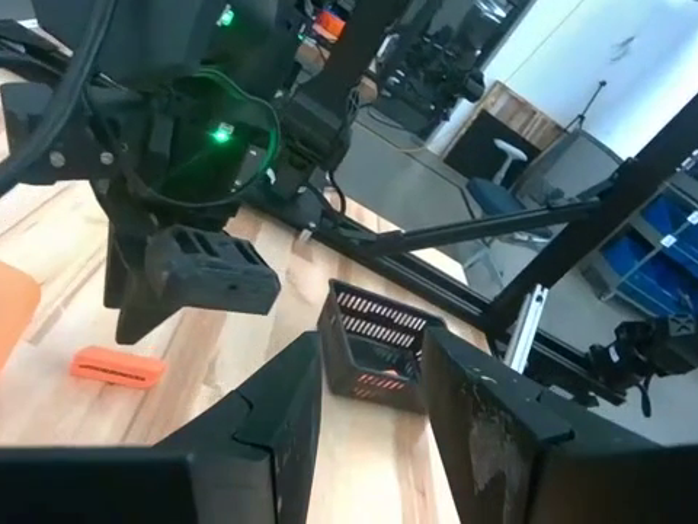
### I need to know which is nearer the camera, the spot at pixel <614, 312> or the spot at pixel <660, 430>.
The spot at pixel <660, 430>.

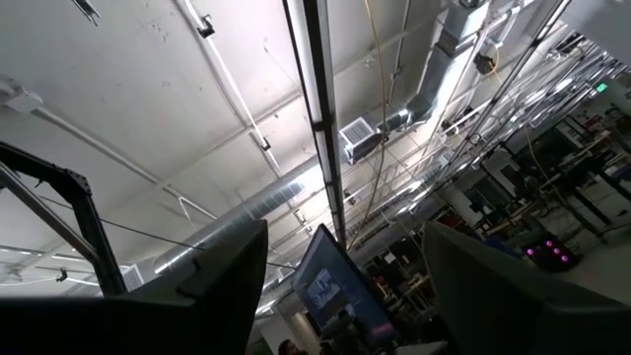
### I need to know which is nearer the camera, the spot at pixel <564, 150> or the spot at pixel <197, 105>.
The spot at pixel <197, 105>.

